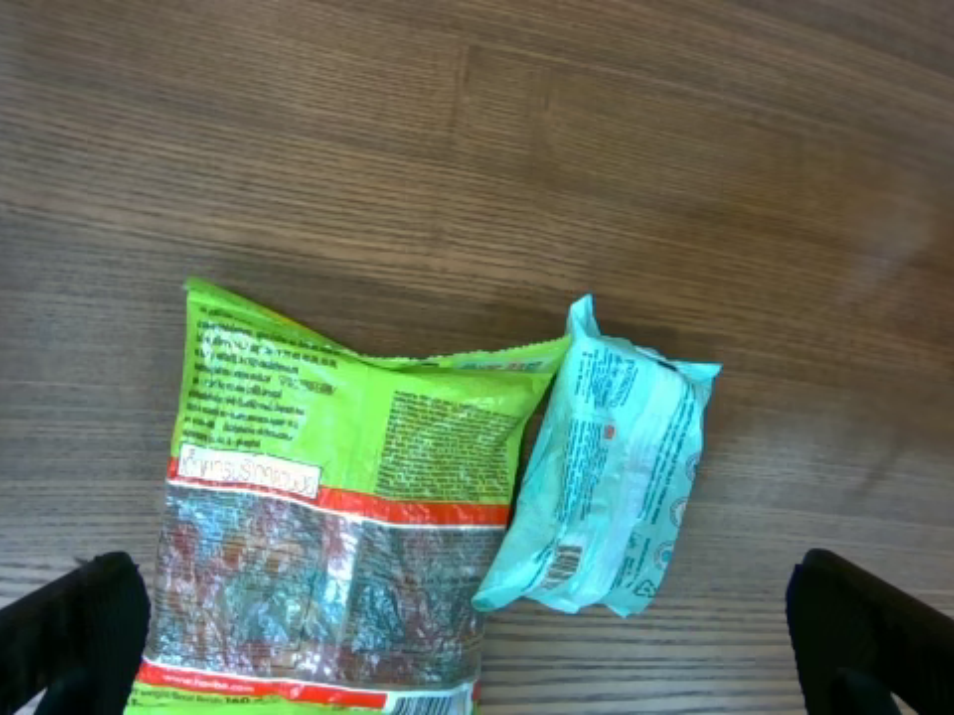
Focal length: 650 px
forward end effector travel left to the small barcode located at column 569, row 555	117mm.
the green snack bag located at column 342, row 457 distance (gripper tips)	141mm.
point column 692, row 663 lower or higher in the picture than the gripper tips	Lower.
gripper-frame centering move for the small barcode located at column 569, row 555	Right 38mm; down 103mm.
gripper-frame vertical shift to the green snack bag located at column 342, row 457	Down 60mm.
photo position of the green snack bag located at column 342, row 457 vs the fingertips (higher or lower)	Higher.
